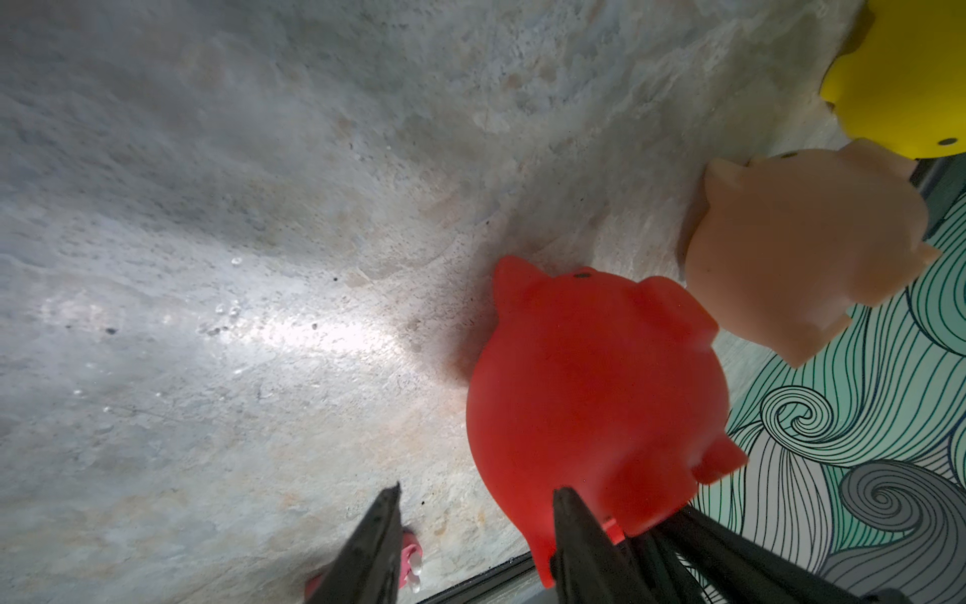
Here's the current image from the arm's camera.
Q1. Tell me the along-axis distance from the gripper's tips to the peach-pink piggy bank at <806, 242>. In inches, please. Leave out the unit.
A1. 4.6

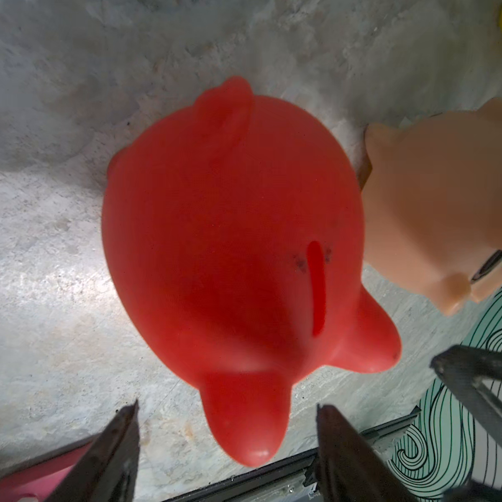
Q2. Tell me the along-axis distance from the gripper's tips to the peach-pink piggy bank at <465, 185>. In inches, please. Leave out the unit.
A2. 3.5

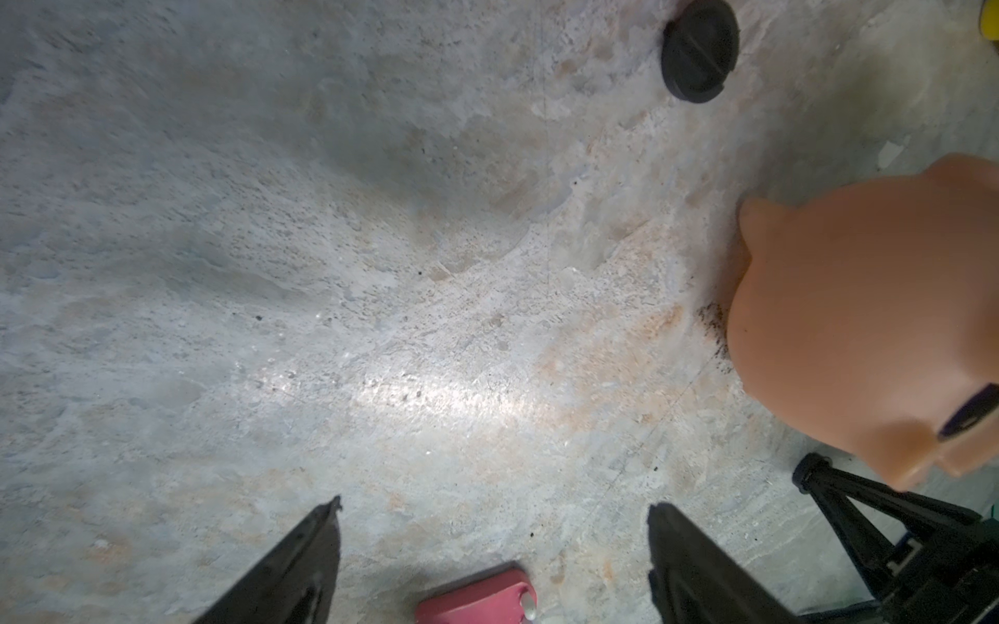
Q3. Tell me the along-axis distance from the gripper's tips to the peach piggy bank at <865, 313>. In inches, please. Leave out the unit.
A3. 2.2

